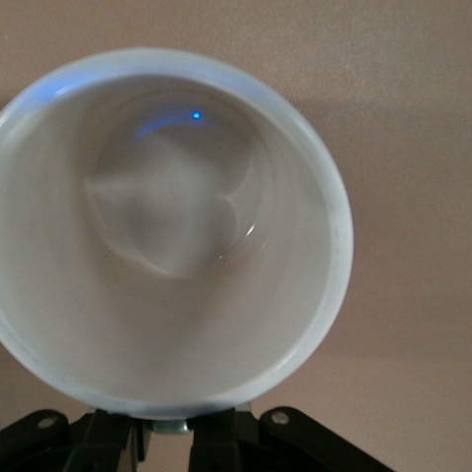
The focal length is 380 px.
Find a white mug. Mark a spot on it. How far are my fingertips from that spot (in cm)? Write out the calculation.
Where the fingertips would meet: pixel (175, 376), depth ≈ 16.4 cm
White mug: pixel (156, 225), depth ≈ 17.8 cm
Ahead = object depth − fingertip depth = 17.8 − 16.4 = 1.4 cm
Right of the fingertips ≈ -0.9 cm
Down from the fingertips ≈ -6.5 cm
Total distance = √(ahead² + right² + down²) = √(1.4² + (-0.9)² + (-6.5)²) = 6.7 cm
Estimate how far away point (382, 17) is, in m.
0.149
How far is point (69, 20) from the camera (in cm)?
15.6
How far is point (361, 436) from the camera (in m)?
0.215
